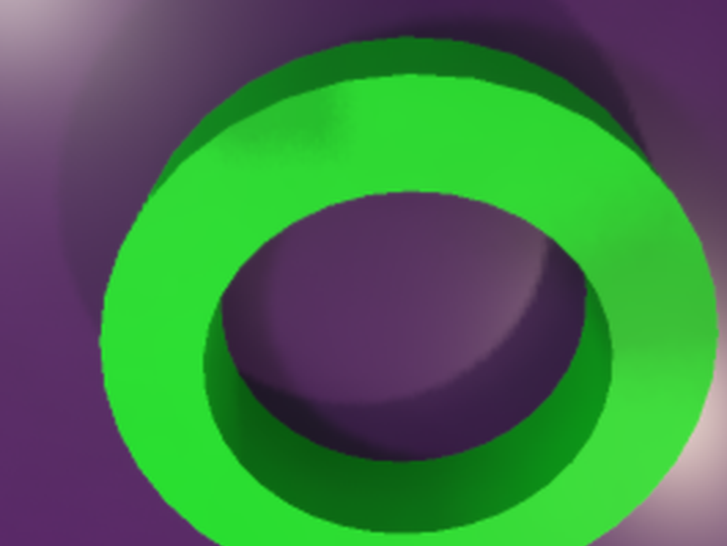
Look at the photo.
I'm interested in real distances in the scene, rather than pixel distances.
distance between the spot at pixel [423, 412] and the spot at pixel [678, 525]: 0.07 m
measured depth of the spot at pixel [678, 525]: 0.21 m
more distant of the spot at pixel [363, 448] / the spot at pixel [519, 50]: the spot at pixel [363, 448]
